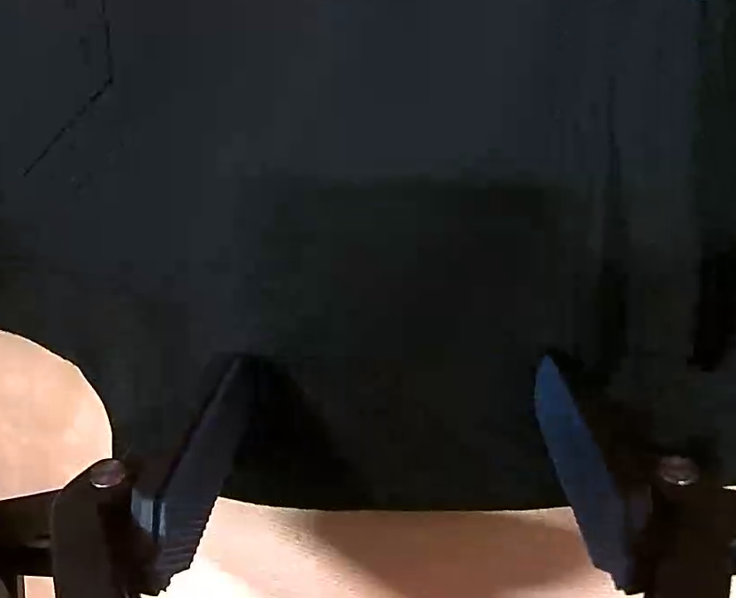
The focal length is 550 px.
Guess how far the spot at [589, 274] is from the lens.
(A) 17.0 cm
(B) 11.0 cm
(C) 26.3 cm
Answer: B
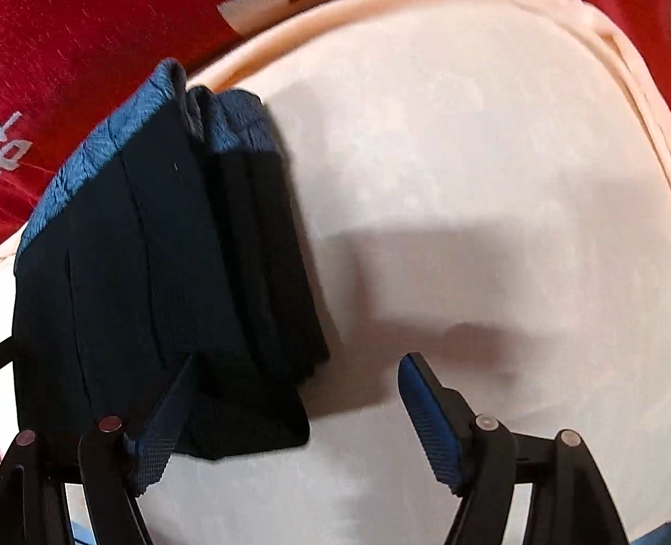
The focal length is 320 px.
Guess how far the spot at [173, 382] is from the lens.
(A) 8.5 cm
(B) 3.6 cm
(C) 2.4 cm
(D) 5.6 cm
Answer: A
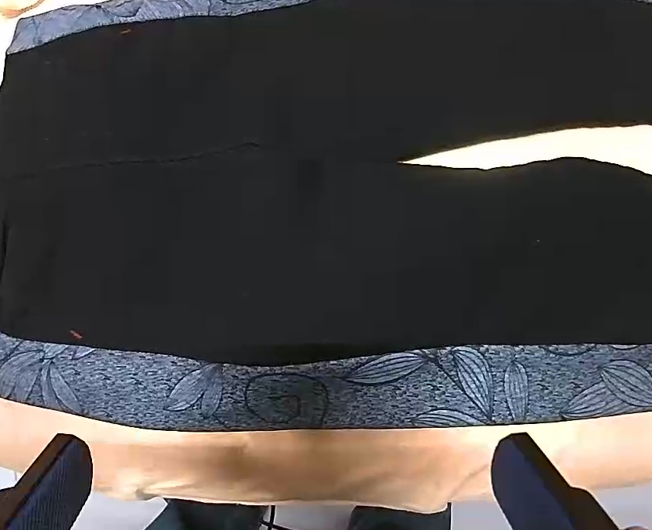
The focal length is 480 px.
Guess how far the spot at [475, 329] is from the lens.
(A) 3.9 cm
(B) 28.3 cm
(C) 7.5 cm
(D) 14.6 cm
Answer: B
